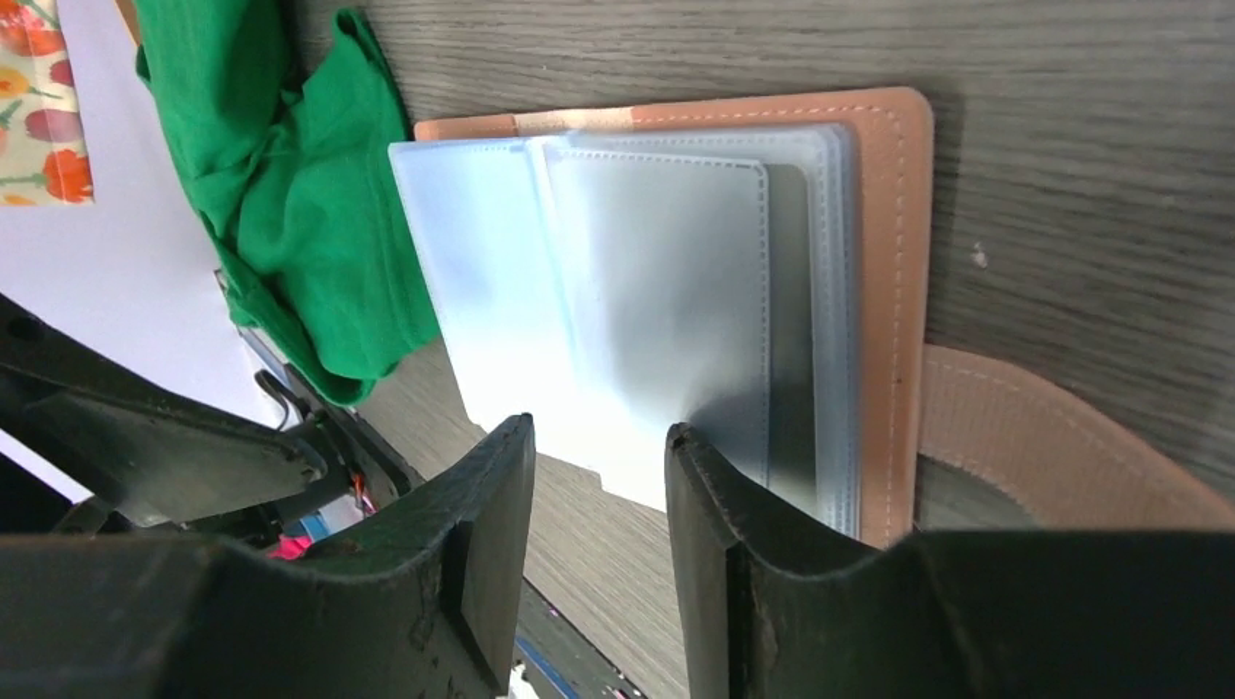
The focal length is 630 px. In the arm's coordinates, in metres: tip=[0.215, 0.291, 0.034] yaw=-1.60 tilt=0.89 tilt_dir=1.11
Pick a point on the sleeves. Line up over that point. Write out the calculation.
Sleeves: at (641, 277)
Spot straight below the gripper: (637, 411)
Gap right in the picture ~ 0.002 m
Gap up in the picture ~ 0.037 m
Picture right, in the arm's axes = (cos(yaw), sin(yaw)) = (cos(-1.60), sin(-1.60)) = (-0.029, -1.000)
Picture up, in the arm's axes = (-sin(yaw), cos(yaw)) = (1.000, -0.029)
Move = gap right * picture right + gap up * picture up = 0.002 * (-0.029, -1.000) + 0.037 * (1.000, -0.029) = (0.037, -0.003) m
Target = tip + move = (0.215, 0.291) + (0.037, -0.003) = (0.252, 0.288) m
Distance to move = sqrt(0.037**2 + (-0.003)**2) = 0.037 m
Already lined up (within 0.02 m)? 0.037 >= 0.02, so no
